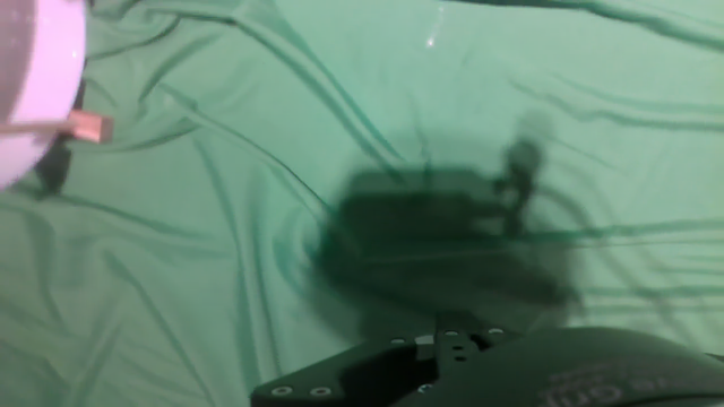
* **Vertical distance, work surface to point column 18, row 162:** 0.065 m.
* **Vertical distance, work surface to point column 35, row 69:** 0.031 m.
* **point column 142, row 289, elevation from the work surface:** 0.000 m.
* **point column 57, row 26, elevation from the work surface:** 0.020 m.
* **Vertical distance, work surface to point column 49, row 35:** 0.024 m.
